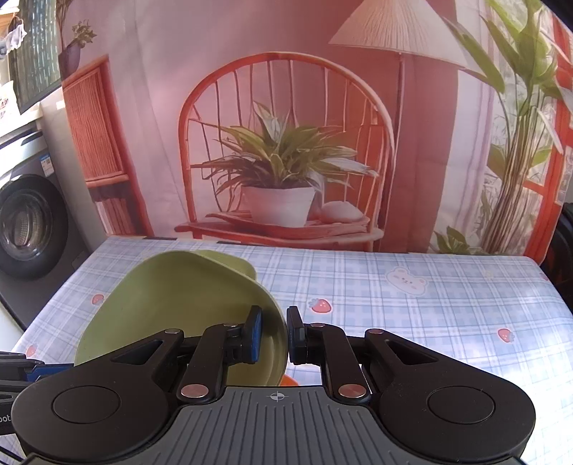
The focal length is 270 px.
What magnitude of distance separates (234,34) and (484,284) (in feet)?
1.89

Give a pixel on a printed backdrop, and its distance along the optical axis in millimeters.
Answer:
[287, 143], 446 millimeters

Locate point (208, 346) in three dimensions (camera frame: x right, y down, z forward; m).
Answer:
(-0.021, 0.031, 0.080)

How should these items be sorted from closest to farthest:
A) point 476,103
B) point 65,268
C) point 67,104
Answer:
point 476,103, point 67,104, point 65,268

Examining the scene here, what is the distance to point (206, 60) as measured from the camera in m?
0.37

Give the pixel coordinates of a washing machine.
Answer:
(25, 222)

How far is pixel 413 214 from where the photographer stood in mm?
494

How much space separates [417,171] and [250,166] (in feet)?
1.03

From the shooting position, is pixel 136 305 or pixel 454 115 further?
pixel 454 115

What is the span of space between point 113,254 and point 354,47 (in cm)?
58.7

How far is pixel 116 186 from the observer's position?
55.6 cm

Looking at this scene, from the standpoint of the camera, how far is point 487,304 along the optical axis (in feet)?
0.96

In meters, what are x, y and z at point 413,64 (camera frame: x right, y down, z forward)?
(0.225, -0.300, 0.314)

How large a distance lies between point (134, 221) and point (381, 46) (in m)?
0.65

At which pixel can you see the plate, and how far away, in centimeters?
[179, 308], 16.0 centimeters

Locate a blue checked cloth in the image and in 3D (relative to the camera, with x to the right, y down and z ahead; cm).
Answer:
[430, 304], at (21.2, 7.6, 31.5)

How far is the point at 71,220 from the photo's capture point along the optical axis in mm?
1123

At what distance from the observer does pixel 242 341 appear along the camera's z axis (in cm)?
9.5

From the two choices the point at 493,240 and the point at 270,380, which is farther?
the point at 493,240

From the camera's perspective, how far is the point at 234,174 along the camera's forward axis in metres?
0.50

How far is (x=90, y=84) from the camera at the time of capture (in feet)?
1.31
